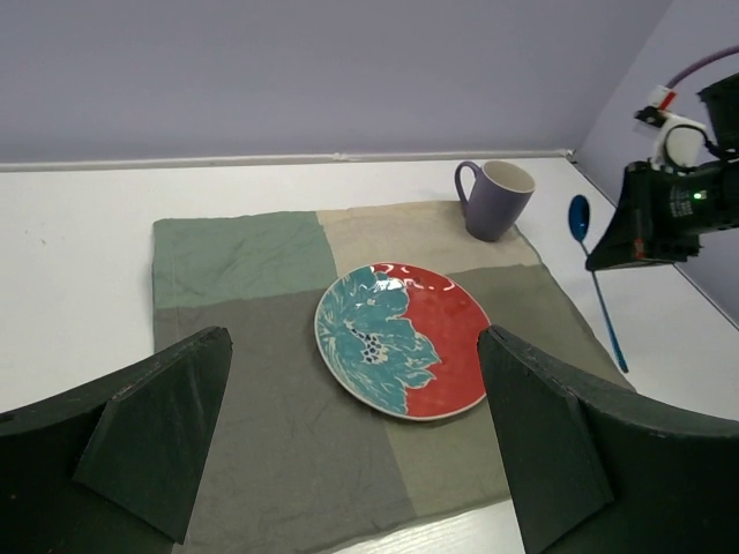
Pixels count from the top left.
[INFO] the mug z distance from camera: 25 inches
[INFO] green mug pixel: can't see any green mug
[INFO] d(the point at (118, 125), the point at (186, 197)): 5 inches
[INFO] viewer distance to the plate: 21 inches
